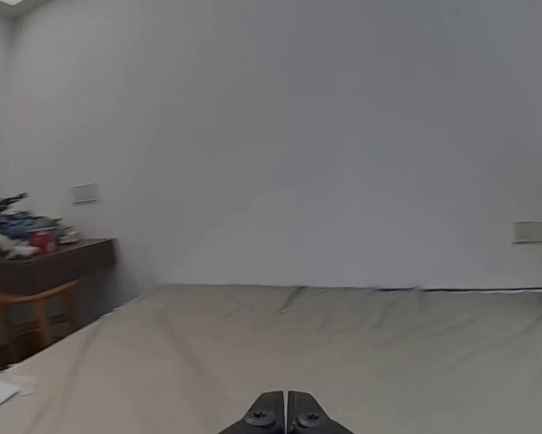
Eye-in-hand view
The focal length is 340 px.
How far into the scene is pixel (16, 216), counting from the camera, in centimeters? around 144.4 cm
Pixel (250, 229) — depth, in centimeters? around 147.1 cm
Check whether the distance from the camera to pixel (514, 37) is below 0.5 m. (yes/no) no
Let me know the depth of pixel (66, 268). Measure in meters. around 1.288 m
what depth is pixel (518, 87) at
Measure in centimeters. around 116.6 cm
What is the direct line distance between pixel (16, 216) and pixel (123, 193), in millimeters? around 619 mm
